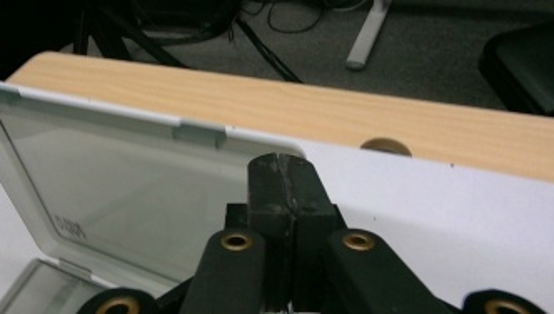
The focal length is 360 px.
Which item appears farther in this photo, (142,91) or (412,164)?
(142,91)

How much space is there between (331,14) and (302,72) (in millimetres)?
411

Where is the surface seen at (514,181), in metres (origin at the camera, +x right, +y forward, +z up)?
(0.182, 0.294, -0.019)

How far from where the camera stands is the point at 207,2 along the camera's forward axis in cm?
149.7

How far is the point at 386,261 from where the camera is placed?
69 millimetres

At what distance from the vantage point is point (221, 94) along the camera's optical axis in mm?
435

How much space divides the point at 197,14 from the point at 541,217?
150.2 centimetres

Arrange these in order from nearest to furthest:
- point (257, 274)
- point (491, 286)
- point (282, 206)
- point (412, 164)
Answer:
1. point (257, 274)
2. point (282, 206)
3. point (491, 286)
4. point (412, 164)

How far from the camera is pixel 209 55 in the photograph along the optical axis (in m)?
1.59

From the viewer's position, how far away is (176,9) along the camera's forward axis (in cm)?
147.9

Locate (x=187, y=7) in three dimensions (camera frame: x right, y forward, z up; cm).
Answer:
(-37.4, 148.9, 62.3)

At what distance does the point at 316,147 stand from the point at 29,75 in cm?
45.5

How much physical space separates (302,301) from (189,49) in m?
1.69

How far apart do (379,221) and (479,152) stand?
5.13 inches

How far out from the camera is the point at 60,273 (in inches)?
9.95

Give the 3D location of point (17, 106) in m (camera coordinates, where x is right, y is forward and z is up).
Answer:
(-0.142, 0.185, 0.028)

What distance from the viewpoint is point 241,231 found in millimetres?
74

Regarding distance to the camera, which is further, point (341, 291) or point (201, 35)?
point (201, 35)

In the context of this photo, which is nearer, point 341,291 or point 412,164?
point 341,291

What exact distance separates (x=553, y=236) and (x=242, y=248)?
28.1cm

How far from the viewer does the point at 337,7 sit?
1.68 m

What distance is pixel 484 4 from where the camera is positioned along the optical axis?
1574 millimetres

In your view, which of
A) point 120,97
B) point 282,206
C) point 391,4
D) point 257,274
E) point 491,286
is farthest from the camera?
point 391,4
